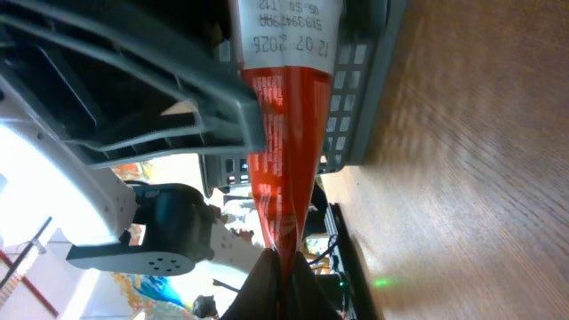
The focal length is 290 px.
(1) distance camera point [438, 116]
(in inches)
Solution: 12.2 in.
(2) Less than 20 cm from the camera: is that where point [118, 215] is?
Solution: No
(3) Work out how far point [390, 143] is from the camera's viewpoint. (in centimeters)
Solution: Roughly 41.9 cm from the viewpoint.
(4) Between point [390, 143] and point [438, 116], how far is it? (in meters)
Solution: Roughly 0.111 m.
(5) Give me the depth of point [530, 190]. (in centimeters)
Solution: It's roughly 20.6 cm from the lens.
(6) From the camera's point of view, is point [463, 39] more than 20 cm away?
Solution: Yes
